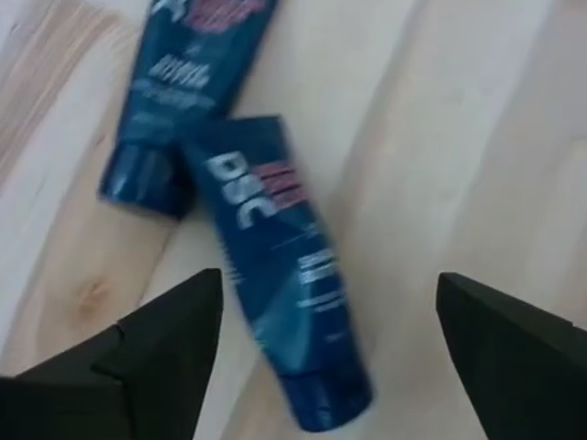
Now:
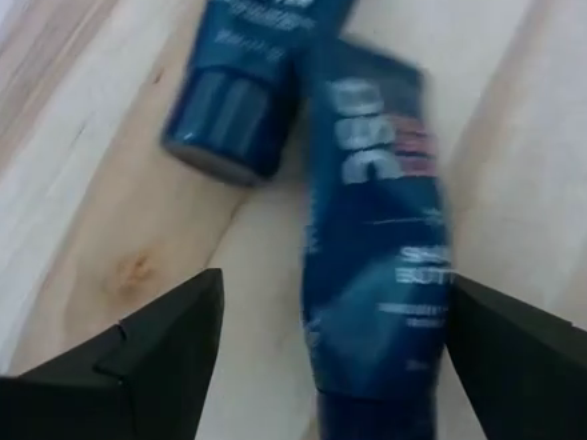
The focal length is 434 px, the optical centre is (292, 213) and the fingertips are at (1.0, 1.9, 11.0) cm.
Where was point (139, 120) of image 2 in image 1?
[86, 175]
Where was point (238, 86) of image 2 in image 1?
[151, 154]
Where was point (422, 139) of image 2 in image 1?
[289, 175]
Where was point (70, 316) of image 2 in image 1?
[41, 333]
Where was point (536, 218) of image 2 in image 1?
[405, 229]
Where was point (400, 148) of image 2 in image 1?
[272, 190]
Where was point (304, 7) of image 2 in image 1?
[201, 88]
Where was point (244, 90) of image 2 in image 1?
[155, 157]
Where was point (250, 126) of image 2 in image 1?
[163, 183]
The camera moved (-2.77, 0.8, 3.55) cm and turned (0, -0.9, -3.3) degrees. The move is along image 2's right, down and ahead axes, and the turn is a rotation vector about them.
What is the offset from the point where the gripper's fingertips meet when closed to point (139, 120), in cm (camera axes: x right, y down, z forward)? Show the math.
Same point in image 1: (86, 175)
Lens distortion: small
Corrected for the turn = (86, 175) rotated by (0, 0.9, 3.3) degrees = (97, 164)
Disparity in y = 164 - 120 = 44 px
Pixels from centre = 164 - 213 = -49 px
Depth = (focal length * move down - pixels from centre * move ahead) / disparity = (434 * 0.8 - (-49) * 3.55) / 44 = (347.2 - (-173.95)) / 44 = 521.15 / 44 = 11.8 cm
Right of the camera = (x - centre x) * depth / focal length = (139 - 292) * 11.8 / 434 = -4.2 cm
Down from the camera = (y - centre y) * depth / focal length = (120 - 213) * 11.8 / 434 = -2.5 cm
Offset = (right, down, depth) - fingertips = (-4.2, -2.5, 11.8) - (1.0, 1.9, 11.0) = (-5.2, -4.4, 0.8) cm
Is that point where the fingertips would close? no
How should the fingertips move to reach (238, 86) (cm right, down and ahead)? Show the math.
Same point in image 1: (151, 154)
Lens distortion: small
Corrected for the turn = (151, 154) rotated by (0, 0.9, 3.3) degrees = (162, 147)
Disparity in x = 162 - 238 = -76 px
Pixels from centre = 162 - 292 = -130 px
Depth = (focal length * move right - pixels from centre * move ahead) / disparity = (434 * (-2.77) - (-130) * 3.55) / (-76) = (-1202.18 - (-461.5)) / (-76) = -740.68 / (-76) = 9.7 cm
Right of the camera = (x - centre x) * depth / focal length = (238 - 292) * 9.7 / 434 = -1.2 cm
Down from the camera = (y - centre y) * depth / focal length = (86 - 213) * 9.7 / 434 = -2.8 cm
Offset = (right, down, depth) - fingertips = (-1.2, -2.8, 9.7) - (1.0, 1.9, 11.0) = (-2.2, -4.7, -1.3) cm
Is that point where the fingertips would close? no
